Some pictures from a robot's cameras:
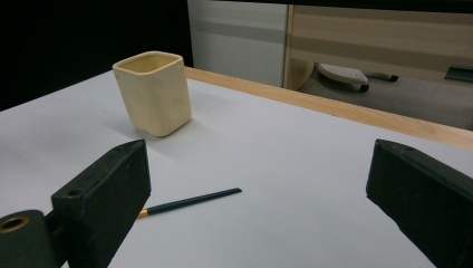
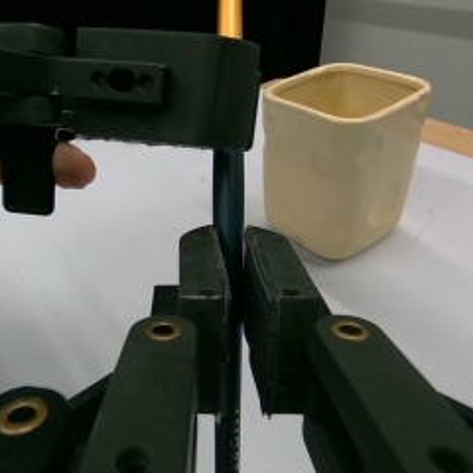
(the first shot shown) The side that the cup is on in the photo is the left.
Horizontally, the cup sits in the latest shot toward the right.
